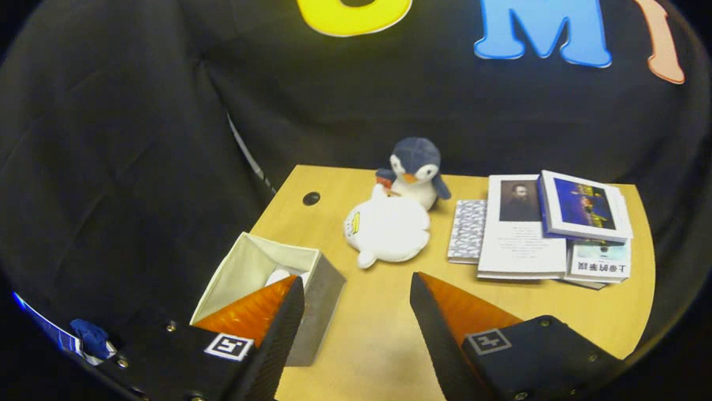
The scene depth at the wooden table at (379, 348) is 433 mm.
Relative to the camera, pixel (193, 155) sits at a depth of 876 mm.
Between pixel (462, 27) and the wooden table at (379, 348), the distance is 785 mm.
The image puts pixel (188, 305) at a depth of 924 mm.
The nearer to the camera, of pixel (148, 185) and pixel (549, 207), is pixel (549, 207).
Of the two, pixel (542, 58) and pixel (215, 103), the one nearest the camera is pixel (542, 58).
